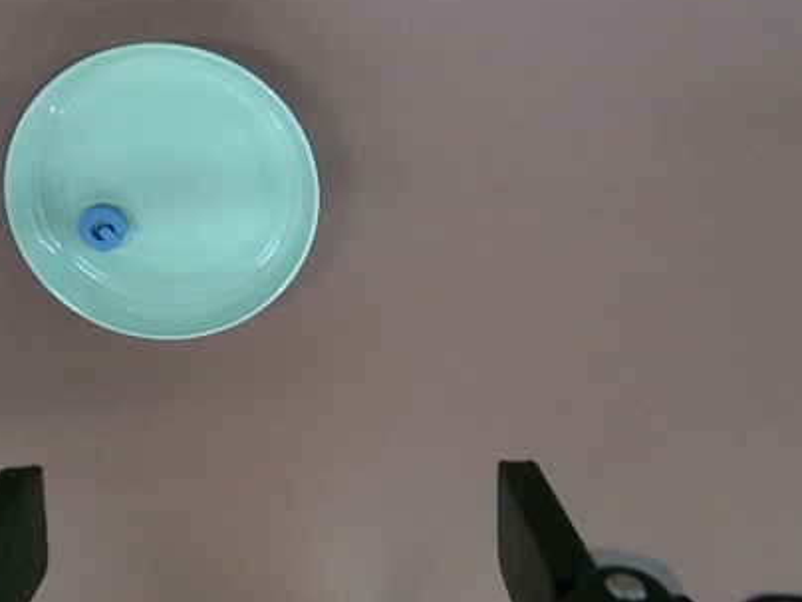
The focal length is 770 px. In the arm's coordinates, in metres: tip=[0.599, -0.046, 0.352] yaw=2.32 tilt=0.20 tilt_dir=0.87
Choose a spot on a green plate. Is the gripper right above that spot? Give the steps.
Green plate: at (161, 132)
Spot straight below the gripper: (285, 127)
Gap right in the image ~ -0.080 m
Gap up in the image ~ -0.005 m
Image right, in the arm's axes = (cos(yaw), sin(yaw)) = (cos(2.32), sin(2.32)) = (-0.681, 0.732)
Image up, in the arm's axes = (-sin(yaw), cos(yaw)) = (-0.732, -0.681)
Move = gap right * image right + gap up * image up = -0.080 * (-0.681, 0.732) + (-0.005) * (-0.732, -0.681) = (0.058, -0.055) m
New position = tip + move = (0.599, -0.046) + (0.058, -0.055) = (0.657, -0.101) m
Distance to move = sqrt(0.058**2 + (-0.055)**2) = 0.080 m
Lined up (within 0.02 m)? 0.080 >= 0.02, so no
